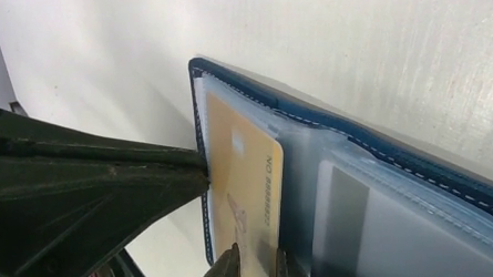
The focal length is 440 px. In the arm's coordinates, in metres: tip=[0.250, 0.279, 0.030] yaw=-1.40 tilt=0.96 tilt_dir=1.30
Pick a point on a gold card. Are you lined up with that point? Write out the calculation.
Gold card: at (245, 155)
Going straight down, the gripper lands at: (264, 256)
Offset right in the image ~ -0.011 m
Offset up in the image ~ 0.034 m
Image right, in the arm's axes = (cos(yaw), sin(yaw)) = (cos(-1.40), sin(-1.40)) = (0.170, -0.985)
Image up, in the arm's axes = (-sin(yaw), cos(yaw)) = (0.985, 0.170)
Move = offset right * image right + offset up * image up = -0.011 * (0.170, -0.985) + 0.034 * (0.985, 0.170) = (0.032, 0.017) m
New position = tip + move = (0.250, 0.279) + (0.032, 0.017) = (0.282, 0.296) m
Distance to move = sqrt(0.032**2 + 0.017**2) = 0.036 m
Lined up (within 0.02 m)? 0.036 >= 0.02, so no
